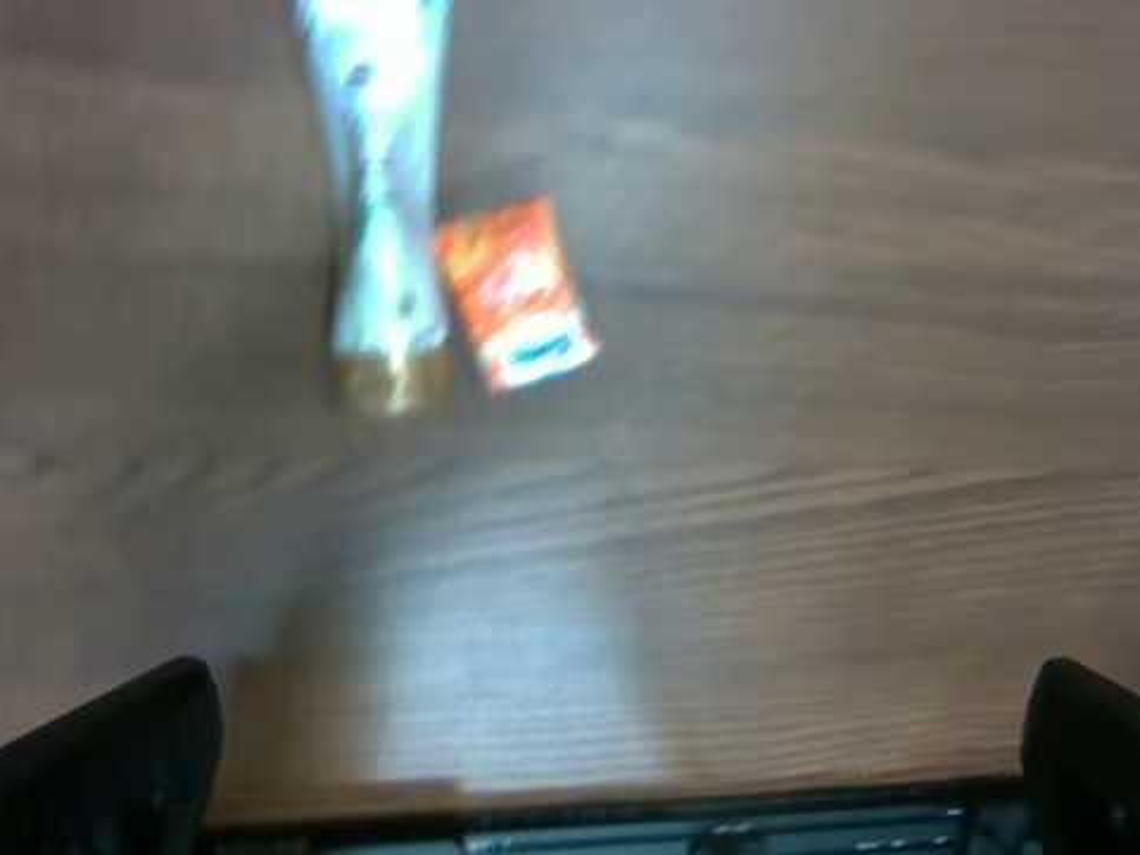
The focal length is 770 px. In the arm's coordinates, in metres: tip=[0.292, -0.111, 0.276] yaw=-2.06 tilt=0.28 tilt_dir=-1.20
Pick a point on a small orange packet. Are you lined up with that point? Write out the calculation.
Small orange packet: at (523, 312)
Spot straight below the gripper: (496, 367)
Offset right in the image ~ 0.012 m
Offset up in the image ~ 0.024 m
Image right, in the arm's axes = (cos(yaw), sin(yaw)) = (cos(-2.06), sin(-2.06)) = (-0.470, -0.883)
Image up, in the arm's axes = (-sin(yaw), cos(yaw)) = (0.883, -0.470)
Move = offset right * image right + offset up * image up = 0.012 * (-0.470, -0.883) + 0.024 * (0.883, -0.470) = (0.016, -0.022) m
New position = tip + move = (0.292, -0.111) + (0.016, -0.022) = (0.308, -0.133) m
Distance to move = sqrt(0.016**2 + (-0.022)**2) = 0.027 m
Lined up (within 0.02 m)? 0.027 >= 0.02, so no
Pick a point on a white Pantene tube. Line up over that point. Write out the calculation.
White Pantene tube: at (376, 39)
Spot straight below the gripper: (496, 367)
Offset right in the image ~ -0.043 m
Offset up in the image ~ 0.127 m
Image right, in the arm's axes = (cos(yaw), sin(yaw)) = (cos(-2.06), sin(-2.06)) = (-0.470, -0.883)
Image up, in the arm's axes = (-sin(yaw), cos(yaw)) = (0.883, -0.470)
Move = offset right * image right + offset up * image up = -0.043 * (-0.470, -0.883) + 0.127 * (0.883, -0.470) = (0.132, -0.022) m
New position = tip + move = (0.292, -0.111) + (0.132, -0.022) = (0.424, -0.133) m
Distance to move = sqrt(0.132**2 + (-0.022)**2) = 0.134 m
Lined up already (within 0.02 m)? 0.134 >= 0.02, so no
